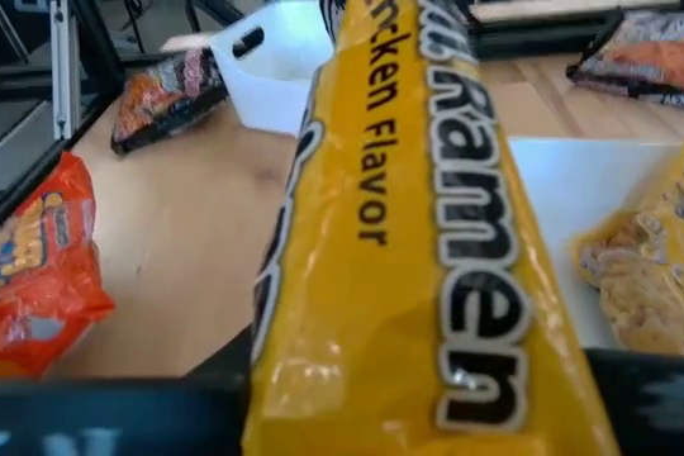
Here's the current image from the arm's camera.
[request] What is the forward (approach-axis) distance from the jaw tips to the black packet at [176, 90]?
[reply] Depth-wise, along the approach, the black packet at [176, 90] lies in front of the fingers by 32.5 cm.
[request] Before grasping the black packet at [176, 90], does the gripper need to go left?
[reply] yes
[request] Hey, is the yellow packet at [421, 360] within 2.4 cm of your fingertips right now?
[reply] no
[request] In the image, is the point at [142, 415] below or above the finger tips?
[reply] In the image, the point at [142, 415] is below the finger tips.
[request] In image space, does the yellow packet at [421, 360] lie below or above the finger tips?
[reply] The yellow packet at [421, 360] appears below the finger tips in the photo.
